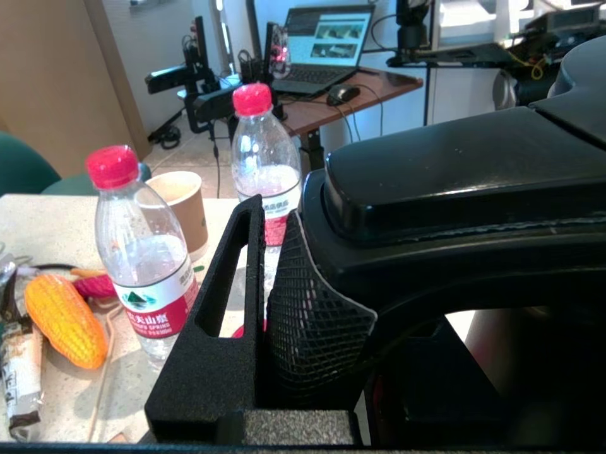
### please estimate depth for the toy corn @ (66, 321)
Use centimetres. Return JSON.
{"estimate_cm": 37.5}

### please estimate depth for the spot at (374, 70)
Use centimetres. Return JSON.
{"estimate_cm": 128.1}

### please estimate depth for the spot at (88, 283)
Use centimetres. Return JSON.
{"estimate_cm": 43.5}

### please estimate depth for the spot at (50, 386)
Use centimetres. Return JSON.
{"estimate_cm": 36.1}

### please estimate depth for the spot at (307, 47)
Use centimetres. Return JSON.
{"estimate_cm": 135.4}

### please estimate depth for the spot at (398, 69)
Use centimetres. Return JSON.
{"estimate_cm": 131.3}

